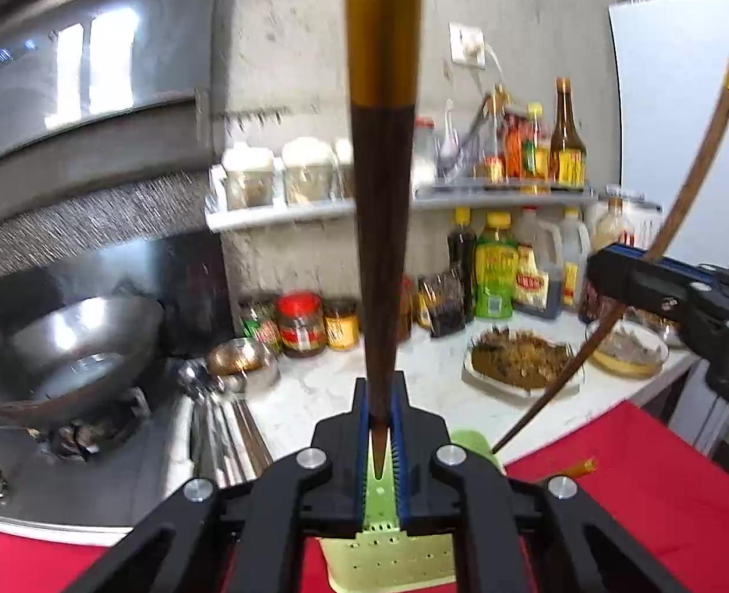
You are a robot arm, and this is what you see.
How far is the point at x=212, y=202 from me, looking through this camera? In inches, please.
Looks like 23.2 in.

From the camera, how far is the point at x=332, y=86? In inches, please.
The depth is 23.0 in.

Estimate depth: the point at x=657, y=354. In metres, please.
Somewhere near 0.501 m.

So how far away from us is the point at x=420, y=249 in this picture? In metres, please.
It's roughly 0.743 m from the lens.

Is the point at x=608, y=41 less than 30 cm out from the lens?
No.

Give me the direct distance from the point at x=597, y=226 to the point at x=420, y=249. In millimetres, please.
They're about 420 mm apart.

